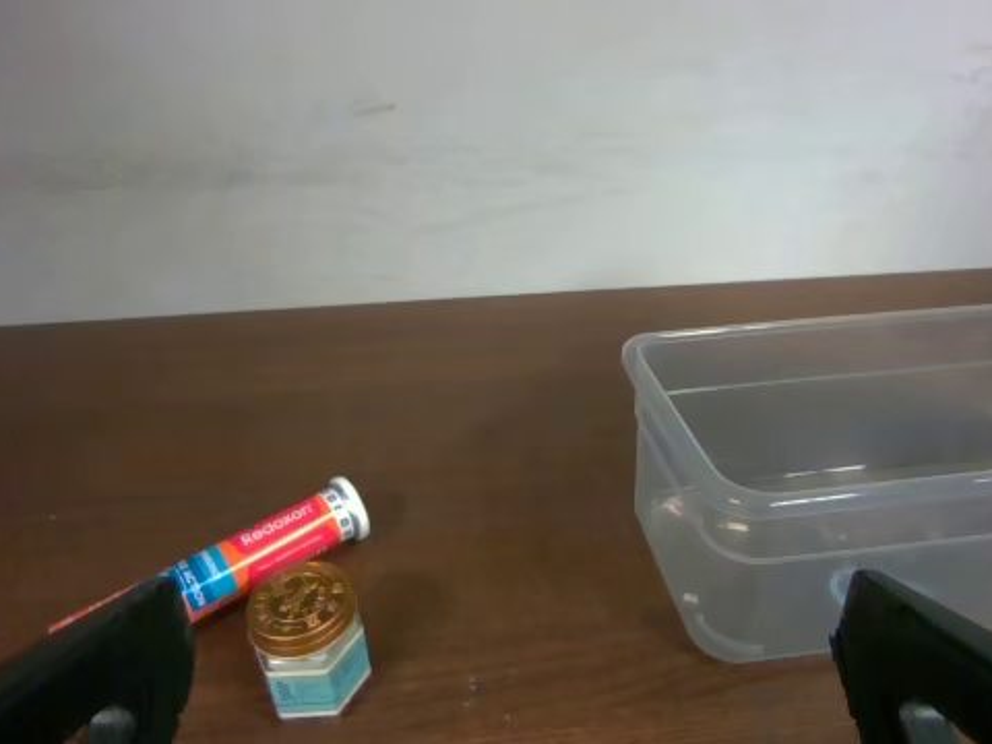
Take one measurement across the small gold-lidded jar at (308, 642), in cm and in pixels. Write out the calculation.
Real span ≈ 3.7 cm
Endpoints: (259, 659), (359, 626)
Apparent span = √((359 - 259)² + (659 - 626)²) = 105 px
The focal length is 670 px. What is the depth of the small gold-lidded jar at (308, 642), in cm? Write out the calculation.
Depth = focal length × real span / apparent span = 670 × 3.7 / 105 = 23.6 cm
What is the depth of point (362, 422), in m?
0.448
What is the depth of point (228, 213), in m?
0.564
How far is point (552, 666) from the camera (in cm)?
28.3
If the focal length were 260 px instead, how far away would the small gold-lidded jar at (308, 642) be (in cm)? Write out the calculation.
Depth = focal length × real span / apparent span = 260 × 3.7 / 105 = 9.2 cm
